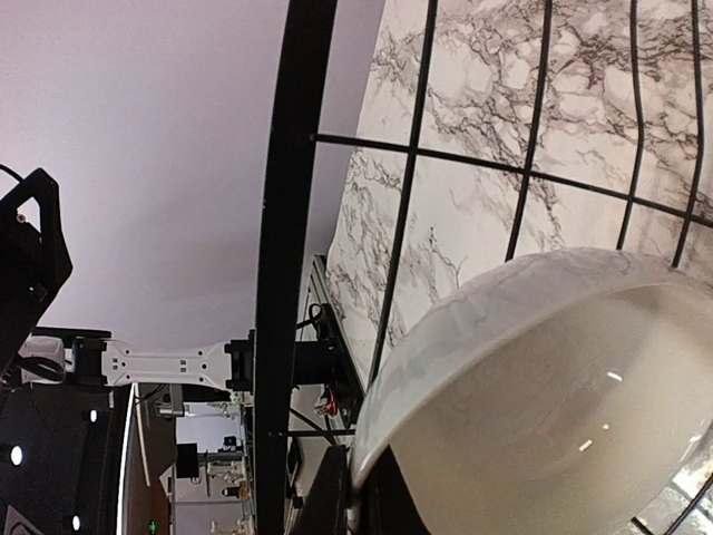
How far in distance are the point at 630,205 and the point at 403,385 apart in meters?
0.146

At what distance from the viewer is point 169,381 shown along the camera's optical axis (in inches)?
18.03

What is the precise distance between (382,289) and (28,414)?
15.144 feet

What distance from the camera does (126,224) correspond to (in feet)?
1.781

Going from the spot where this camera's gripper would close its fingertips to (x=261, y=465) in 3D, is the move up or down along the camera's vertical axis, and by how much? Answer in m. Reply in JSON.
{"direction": "down", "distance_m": 0.033}

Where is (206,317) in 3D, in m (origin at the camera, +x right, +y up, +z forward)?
(-0.264, -0.098, 0.683)

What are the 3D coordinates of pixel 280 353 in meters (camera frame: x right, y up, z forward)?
(-0.024, -0.031, 0.131)

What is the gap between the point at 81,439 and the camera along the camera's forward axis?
3.735m

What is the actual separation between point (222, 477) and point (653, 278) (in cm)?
373.3

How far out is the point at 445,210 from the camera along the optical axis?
0.975 ft

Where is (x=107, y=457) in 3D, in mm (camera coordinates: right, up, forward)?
(-3194, -2561, 3971)

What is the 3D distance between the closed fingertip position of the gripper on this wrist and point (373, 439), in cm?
2.8

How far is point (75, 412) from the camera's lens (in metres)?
3.845

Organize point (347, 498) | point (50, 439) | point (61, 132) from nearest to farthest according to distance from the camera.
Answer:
point (347, 498) < point (61, 132) < point (50, 439)

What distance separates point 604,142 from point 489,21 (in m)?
0.143

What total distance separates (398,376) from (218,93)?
0.513 m

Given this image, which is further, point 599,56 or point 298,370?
point 298,370

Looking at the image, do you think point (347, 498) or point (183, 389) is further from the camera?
point (183, 389)

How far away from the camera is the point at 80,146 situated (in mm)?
455

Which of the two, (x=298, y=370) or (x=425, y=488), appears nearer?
(x=425, y=488)

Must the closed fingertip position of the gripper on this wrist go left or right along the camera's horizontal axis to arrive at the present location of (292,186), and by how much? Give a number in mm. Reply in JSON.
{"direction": "left", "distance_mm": 19}

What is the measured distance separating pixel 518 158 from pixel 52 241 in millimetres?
272

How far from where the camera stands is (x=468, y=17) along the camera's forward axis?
256mm

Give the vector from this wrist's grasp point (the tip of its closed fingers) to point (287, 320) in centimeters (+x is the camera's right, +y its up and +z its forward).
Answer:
(-2.2, 3.3, 3.3)

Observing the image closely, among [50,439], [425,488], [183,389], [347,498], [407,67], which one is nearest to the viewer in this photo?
[347,498]

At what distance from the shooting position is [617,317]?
0.103 metres

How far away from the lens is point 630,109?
0.137 meters
